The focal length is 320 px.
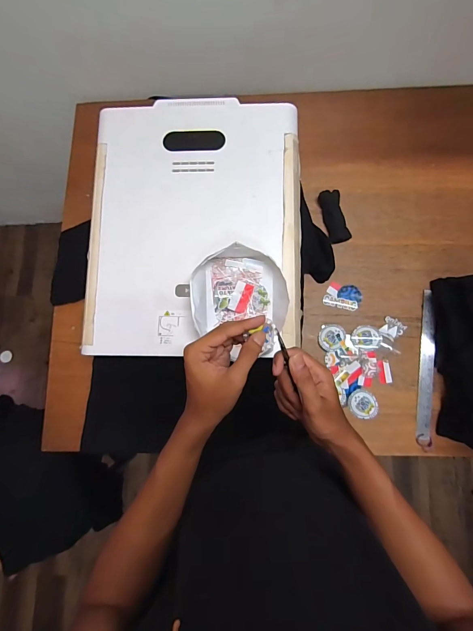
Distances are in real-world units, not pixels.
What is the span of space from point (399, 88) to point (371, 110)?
118mm

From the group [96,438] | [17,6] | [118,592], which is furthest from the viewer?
[17,6]

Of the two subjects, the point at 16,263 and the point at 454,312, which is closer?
the point at 454,312

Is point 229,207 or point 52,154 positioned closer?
point 229,207

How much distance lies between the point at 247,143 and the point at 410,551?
2.253 feet

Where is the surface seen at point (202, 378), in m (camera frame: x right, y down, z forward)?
(-0.038, 0.070, 0.356)

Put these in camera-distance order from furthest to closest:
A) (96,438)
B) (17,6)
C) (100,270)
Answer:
1. (17,6)
2. (96,438)
3. (100,270)

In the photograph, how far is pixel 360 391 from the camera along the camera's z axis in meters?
0.70

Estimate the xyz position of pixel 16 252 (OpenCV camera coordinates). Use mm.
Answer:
(-1176, -334, 1690)

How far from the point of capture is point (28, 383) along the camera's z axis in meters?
1.56

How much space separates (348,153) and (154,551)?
0.90 meters

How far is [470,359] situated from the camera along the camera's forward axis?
0.60 metres

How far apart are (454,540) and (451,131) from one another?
155.3 cm

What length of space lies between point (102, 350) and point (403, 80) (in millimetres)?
1023

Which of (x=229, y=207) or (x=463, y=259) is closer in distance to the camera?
(x=229, y=207)

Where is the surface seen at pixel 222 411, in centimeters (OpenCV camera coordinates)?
(-1.6, 10.9, 35.9)

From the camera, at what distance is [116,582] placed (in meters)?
0.34

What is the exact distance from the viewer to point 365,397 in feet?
2.29

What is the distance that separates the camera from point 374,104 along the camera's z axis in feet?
2.75

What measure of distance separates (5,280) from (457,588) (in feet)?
6.46

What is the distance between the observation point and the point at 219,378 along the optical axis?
357 millimetres

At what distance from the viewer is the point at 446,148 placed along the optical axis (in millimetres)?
767

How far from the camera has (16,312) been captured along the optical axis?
5.245 ft
